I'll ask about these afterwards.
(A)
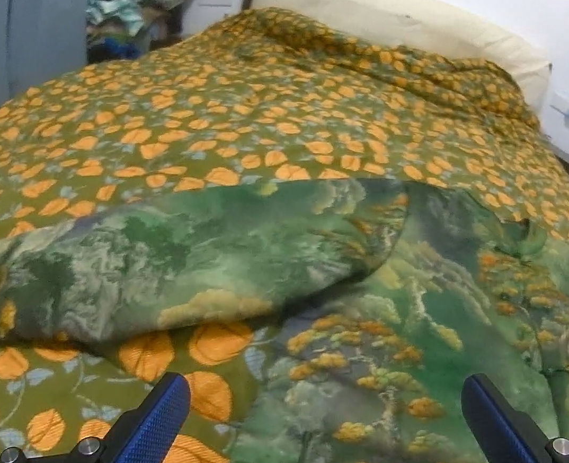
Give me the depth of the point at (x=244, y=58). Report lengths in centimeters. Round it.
119
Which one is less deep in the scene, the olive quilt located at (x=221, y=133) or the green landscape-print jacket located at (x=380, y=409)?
green landscape-print jacket
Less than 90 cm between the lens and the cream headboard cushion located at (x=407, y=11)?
No.
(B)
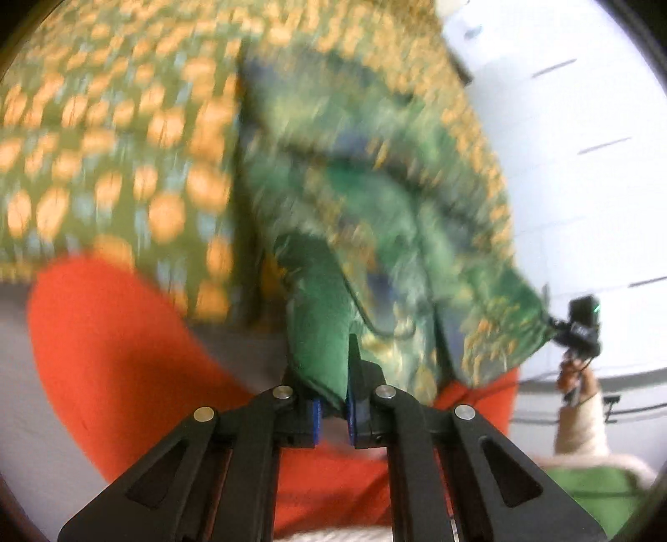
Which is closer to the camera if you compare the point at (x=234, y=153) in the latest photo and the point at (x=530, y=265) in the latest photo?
point at (x=234, y=153) in the latest photo
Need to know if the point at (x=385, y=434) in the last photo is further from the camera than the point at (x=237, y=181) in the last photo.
No.
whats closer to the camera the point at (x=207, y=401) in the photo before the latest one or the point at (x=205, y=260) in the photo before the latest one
point at (x=207, y=401) in the photo before the latest one
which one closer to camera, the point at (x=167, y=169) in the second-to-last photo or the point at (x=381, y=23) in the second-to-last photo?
point at (x=167, y=169) in the second-to-last photo
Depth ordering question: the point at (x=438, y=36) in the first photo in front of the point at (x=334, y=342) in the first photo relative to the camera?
No.
